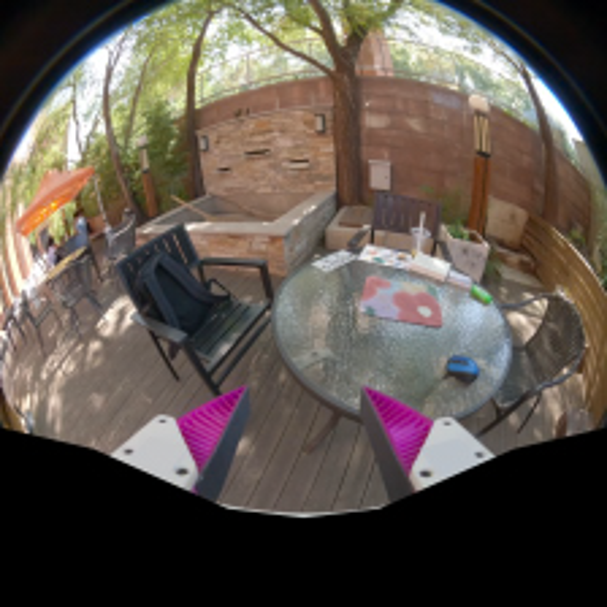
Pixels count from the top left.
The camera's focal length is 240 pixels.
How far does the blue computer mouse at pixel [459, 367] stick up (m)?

About 0.025 meters.

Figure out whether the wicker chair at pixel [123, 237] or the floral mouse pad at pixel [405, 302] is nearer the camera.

The floral mouse pad.

